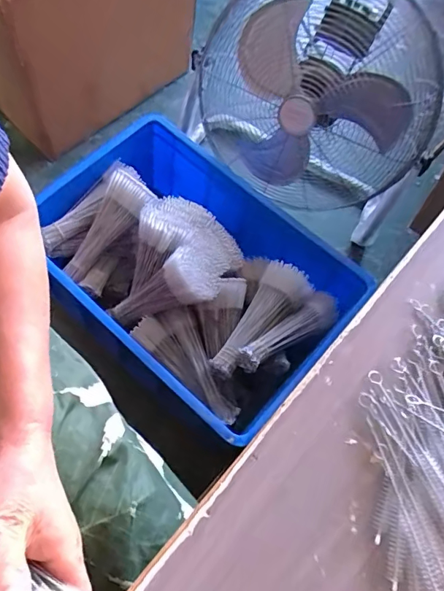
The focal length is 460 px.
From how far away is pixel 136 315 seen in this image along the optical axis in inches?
33.87

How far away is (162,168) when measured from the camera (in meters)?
1.017

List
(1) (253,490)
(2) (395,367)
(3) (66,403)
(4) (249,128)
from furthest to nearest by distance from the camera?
(4) (249,128)
(3) (66,403)
(2) (395,367)
(1) (253,490)

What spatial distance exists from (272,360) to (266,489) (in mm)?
530

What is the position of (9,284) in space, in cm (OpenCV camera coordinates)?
(-15.7, -0.8, 32.6)

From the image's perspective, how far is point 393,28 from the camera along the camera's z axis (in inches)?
32.31

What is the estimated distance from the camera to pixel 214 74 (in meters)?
1.085

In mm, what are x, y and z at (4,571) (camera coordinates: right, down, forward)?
(-122, 155, 245)

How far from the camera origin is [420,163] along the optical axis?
3.081ft

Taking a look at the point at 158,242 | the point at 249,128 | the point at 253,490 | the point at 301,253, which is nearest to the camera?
the point at 253,490

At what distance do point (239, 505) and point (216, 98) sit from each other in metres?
1.009

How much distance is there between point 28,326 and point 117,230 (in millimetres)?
620

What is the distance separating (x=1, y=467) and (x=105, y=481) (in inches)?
4.12

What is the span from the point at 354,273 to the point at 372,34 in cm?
44.9

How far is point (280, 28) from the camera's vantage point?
2.931 feet

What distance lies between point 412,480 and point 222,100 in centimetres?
98.7

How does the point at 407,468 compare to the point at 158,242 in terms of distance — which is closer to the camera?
the point at 407,468

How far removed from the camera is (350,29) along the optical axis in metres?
0.920

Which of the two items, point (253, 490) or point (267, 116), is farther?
point (267, 116)

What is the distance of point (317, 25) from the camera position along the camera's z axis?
96.7 centimetres

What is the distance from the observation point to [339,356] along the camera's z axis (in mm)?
356

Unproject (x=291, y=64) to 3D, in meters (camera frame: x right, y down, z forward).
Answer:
(0.135, -0.458, 0.934)

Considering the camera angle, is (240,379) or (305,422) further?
(240,379)
